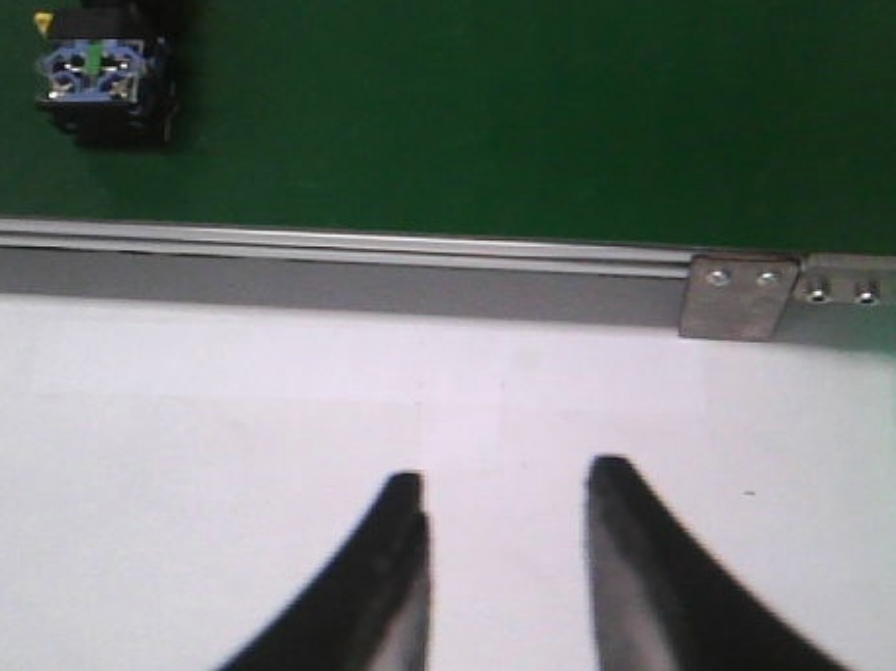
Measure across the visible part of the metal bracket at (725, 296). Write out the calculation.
True size ≈ 3.4 cm
Opposite edges: (685, 294), (788, 300)
Apparent size = √((788 − 685)² + (300 − 294)²) = 103 px
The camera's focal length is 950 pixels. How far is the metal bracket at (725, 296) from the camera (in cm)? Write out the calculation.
Depth = focal length × true size ÷ apparent size = 950 × 3.4 ÷ 103 = 31.4 cm
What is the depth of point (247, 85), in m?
0.342
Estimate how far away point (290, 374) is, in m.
0.375
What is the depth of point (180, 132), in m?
0.336
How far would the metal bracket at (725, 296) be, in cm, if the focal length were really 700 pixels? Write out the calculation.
Depth = focal length × true size ÷ apparent size = 700 × 3.4 ÷ 103 = 23.1 cm
